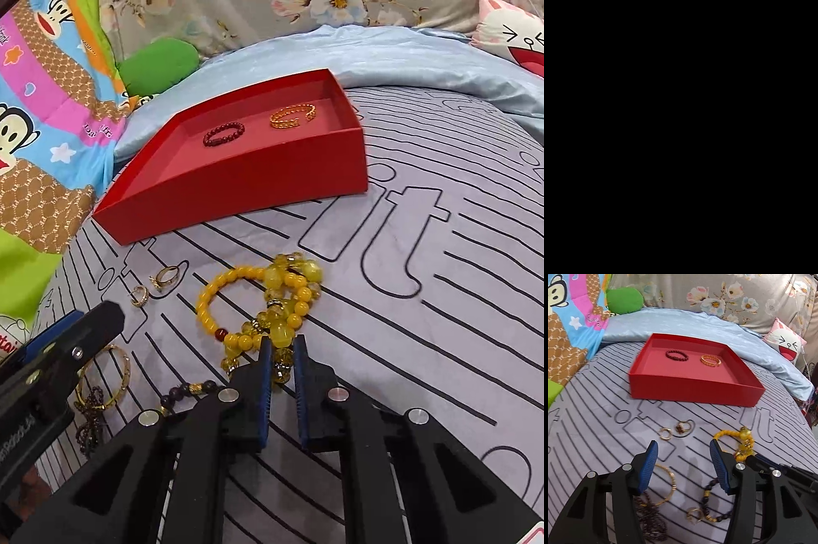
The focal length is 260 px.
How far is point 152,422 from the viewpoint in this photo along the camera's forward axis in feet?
0.204

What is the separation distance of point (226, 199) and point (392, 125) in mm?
189

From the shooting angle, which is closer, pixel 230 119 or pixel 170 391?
pixel 170 391

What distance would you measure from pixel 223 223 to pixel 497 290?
0.635ft

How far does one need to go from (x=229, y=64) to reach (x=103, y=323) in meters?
0.874

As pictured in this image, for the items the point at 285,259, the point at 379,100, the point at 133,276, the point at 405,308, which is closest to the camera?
the point at 405,308

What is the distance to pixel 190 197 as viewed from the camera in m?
0.183

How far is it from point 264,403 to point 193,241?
0.152 meters

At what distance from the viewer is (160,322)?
6.54 inches

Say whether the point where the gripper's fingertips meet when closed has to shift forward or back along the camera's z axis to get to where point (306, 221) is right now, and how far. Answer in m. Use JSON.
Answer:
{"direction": "forward", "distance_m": 0.044}

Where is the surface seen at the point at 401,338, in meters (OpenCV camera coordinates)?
(0.062, 0.032, 0.111)

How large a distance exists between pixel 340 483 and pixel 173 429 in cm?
7.6

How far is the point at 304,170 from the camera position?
15.8 centimetres

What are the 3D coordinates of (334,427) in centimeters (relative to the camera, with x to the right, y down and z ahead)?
(1.8, 4.6, 6.5)

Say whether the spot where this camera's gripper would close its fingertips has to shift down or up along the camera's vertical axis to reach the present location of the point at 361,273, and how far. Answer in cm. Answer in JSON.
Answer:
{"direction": "up", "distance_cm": 4.1}

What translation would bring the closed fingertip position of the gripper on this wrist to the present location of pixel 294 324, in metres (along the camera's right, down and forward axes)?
(0.004, -0.014, 0.003)

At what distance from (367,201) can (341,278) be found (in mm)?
65

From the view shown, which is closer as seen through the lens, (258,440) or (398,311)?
(258,440)

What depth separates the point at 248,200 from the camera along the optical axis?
0.184 meters

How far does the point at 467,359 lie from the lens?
0.302 ft

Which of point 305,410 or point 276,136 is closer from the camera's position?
point 305,410

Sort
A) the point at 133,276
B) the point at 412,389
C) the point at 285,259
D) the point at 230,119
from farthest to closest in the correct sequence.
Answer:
the point at 230,119
the point at 133,276
the point at 285,259
the point at 412,389

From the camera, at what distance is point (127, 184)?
247 millimetres

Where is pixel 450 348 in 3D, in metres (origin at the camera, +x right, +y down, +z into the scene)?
(0.085, 0.036, 0.099)

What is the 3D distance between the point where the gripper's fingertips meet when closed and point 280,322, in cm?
1.6

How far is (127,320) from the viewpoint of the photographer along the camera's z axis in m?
0.179

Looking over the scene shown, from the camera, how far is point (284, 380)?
0.388 ft
